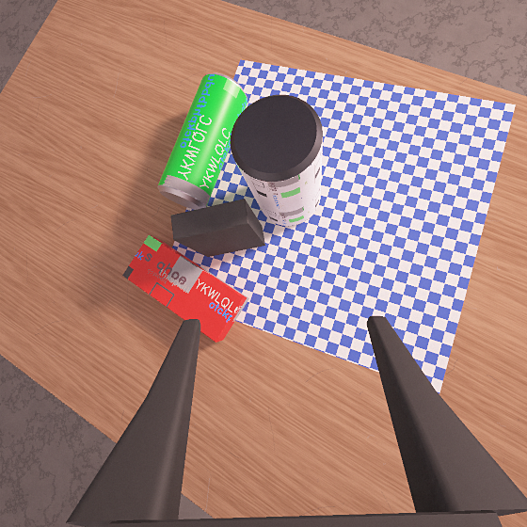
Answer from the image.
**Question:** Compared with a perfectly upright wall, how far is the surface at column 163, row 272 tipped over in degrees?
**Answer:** 90

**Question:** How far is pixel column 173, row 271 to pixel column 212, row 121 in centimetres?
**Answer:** 15.5

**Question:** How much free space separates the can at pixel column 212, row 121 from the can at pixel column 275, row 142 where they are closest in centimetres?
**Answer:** 4.3

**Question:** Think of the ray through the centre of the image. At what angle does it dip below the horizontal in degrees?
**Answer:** 77

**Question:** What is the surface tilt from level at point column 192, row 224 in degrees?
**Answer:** 0

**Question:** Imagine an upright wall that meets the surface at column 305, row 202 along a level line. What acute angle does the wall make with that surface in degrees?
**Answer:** 0

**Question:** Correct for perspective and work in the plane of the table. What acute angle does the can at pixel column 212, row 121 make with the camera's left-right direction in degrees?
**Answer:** 69

